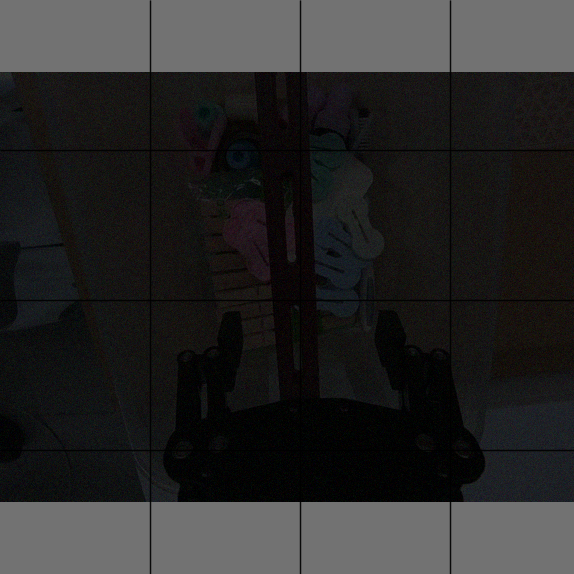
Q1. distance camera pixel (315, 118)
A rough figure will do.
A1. ~27 cm

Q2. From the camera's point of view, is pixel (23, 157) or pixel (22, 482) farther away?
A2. pixel (22, 482)

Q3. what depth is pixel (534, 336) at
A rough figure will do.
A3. ~35 cm

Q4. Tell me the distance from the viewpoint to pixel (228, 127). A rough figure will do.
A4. ~27 cm

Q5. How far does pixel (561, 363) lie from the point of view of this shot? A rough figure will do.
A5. ~36 cm

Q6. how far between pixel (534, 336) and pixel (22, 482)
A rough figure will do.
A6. ~135 cm

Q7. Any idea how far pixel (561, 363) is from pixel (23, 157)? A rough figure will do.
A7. ~64 cm

